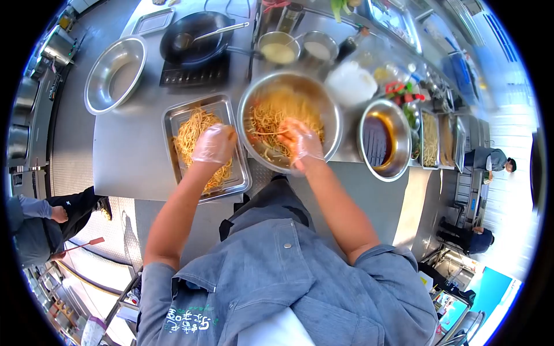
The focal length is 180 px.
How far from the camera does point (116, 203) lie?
1228 mm

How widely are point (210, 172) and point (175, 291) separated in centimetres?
26.0

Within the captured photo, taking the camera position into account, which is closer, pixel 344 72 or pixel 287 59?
pixel 344 72

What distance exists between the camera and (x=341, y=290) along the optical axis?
200 millimetres

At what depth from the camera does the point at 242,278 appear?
246 mm

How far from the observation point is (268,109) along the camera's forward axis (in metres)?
0.60

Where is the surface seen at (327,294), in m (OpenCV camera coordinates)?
(0.074, 0.171, 0.201)

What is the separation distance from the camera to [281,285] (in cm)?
20.8

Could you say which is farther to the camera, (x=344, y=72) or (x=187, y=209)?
(x=344, y=72)

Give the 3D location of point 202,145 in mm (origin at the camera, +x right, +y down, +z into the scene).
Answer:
(-168, -64, 387)

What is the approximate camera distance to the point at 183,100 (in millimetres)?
610

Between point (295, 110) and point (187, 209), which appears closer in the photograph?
point (187, 209)

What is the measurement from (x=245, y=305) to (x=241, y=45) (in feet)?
2.96

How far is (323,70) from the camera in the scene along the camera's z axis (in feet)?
2.24

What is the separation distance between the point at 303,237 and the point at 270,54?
641 mm

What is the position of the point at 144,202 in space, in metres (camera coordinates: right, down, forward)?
(-1.178, 0.262, 1.274)

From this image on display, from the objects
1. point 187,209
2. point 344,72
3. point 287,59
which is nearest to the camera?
point 187,209

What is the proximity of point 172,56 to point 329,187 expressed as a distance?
2.451 feet

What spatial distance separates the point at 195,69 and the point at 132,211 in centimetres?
147.7

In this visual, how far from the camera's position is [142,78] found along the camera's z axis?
557 millimetres

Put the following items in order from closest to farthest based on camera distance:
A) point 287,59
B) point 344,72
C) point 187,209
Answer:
point 187,209, point 344,72, point 287,59

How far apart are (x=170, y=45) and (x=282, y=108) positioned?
54.5 centimetres

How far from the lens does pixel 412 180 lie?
1.85 metres
